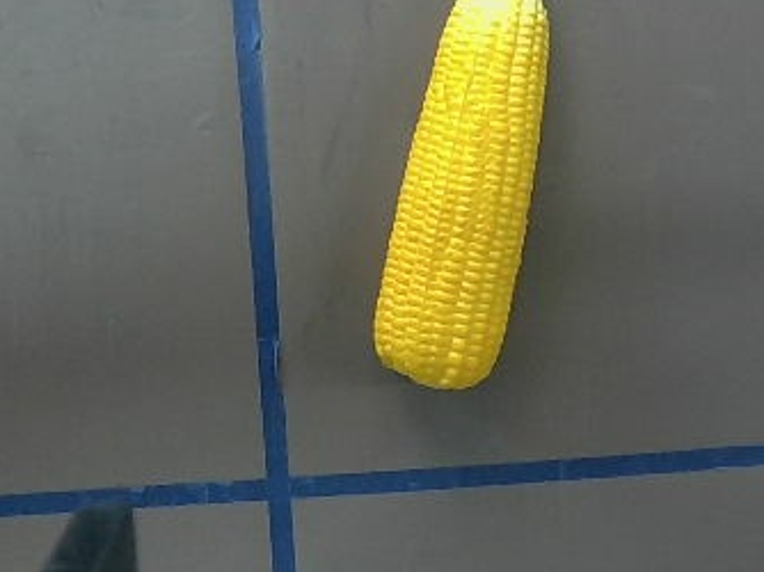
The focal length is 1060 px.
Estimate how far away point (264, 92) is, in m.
0.430
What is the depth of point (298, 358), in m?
0.443
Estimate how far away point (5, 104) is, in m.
0.427
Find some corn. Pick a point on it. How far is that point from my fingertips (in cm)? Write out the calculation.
Where the fingertips would meet: at (449, 523), depth ≈ 16.0 cm
Corn: at (456, 248), depth ≈ 39.4 cm
Ahead = object depth - fingertip depth = 39.4 - 16.0 = 23.4 cm
Right of the fingertips ≈ 2.0 cm
Down from the fingertips ≈ -1.7 cm
Distance = sqrt(ahead^2 + right^2 + down^2) = sqrt(23.4^2 + 2.0^2 + (-1.7)^2) = 23.5 cm
